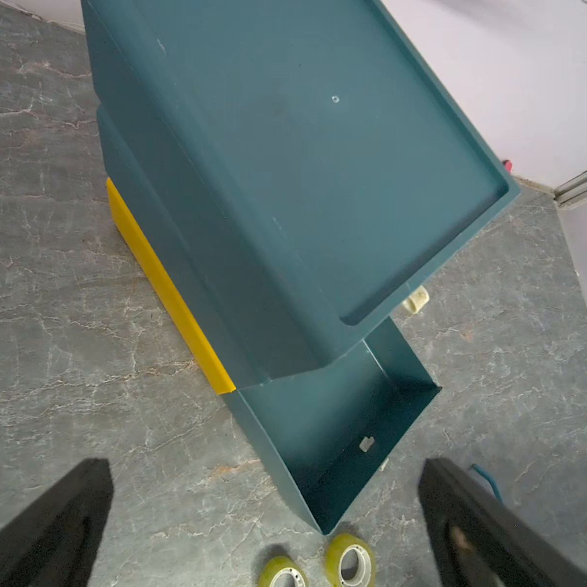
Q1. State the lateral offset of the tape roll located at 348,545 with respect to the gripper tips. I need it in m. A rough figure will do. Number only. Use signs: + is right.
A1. 0.08

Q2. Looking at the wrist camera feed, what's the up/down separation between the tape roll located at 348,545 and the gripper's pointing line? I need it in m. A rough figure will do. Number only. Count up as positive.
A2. -0.26

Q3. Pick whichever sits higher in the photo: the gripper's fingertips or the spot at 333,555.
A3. the gripper's fingertips

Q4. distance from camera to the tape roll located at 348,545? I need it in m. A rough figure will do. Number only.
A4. 0.31

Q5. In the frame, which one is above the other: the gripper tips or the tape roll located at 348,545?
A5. the gripper tips

